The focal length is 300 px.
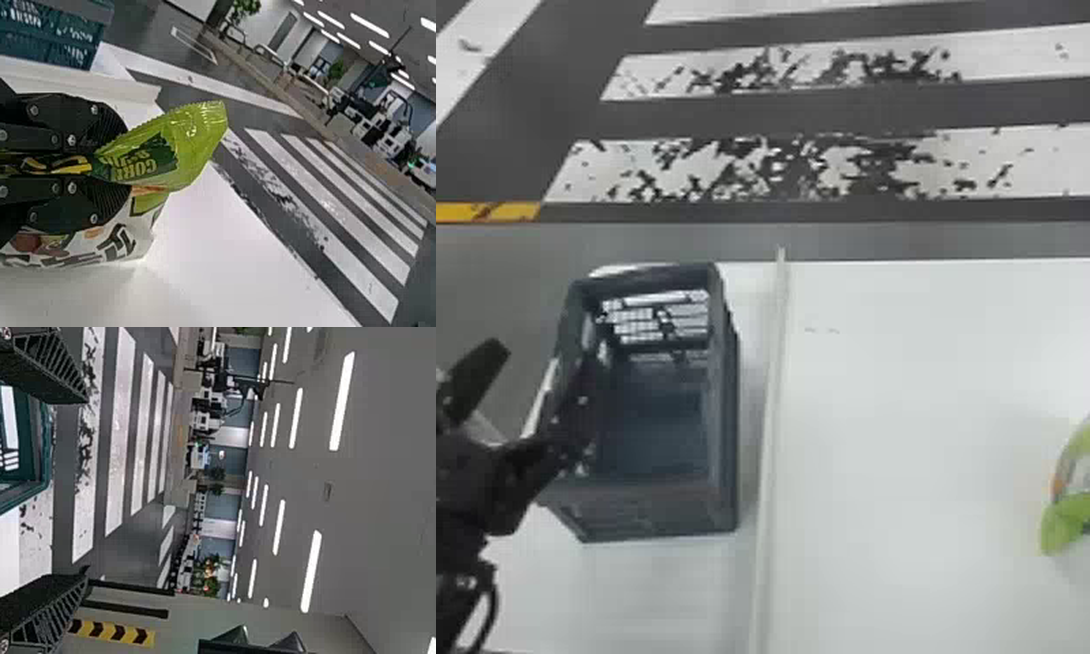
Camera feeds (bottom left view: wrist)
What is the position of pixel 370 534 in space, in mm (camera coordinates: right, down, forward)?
(1470, 431, 2960)

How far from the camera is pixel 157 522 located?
6096 millimetres

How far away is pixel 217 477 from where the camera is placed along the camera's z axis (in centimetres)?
1411.6

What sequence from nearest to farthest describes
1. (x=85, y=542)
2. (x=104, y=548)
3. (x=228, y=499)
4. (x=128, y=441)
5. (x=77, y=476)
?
(x=77, y=476)
(x=85, y=542)
(x=104, y=548)
(x=128, y=441)
(x=228, y=499)

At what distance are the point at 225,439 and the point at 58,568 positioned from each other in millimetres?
12257

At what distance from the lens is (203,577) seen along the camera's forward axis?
1056.3 centimetres

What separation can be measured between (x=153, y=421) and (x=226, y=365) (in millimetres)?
5576

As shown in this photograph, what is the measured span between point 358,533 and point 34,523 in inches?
116.97

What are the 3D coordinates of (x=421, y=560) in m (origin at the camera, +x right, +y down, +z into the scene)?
(1.470, 0.509, 2.222)

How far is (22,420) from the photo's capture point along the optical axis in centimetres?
39.2

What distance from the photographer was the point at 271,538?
7.13m

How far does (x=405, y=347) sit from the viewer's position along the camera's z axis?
2779 millimetres

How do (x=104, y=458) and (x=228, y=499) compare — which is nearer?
(x=104, y=458)

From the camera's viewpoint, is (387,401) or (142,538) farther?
(142,538)

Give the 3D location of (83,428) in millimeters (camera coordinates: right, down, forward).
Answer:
(-1123, -519, 2394)

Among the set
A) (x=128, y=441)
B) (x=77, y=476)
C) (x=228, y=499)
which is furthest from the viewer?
(x=228, y=499)

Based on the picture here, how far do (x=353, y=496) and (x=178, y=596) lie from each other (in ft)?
7.31

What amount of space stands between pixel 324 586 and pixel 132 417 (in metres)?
3.25

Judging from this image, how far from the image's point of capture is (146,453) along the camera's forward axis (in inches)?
179.44

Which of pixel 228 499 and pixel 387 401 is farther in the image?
pixel 228 499

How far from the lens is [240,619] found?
2865 millimetres

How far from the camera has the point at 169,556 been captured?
851.4cm

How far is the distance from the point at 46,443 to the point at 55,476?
1885mm
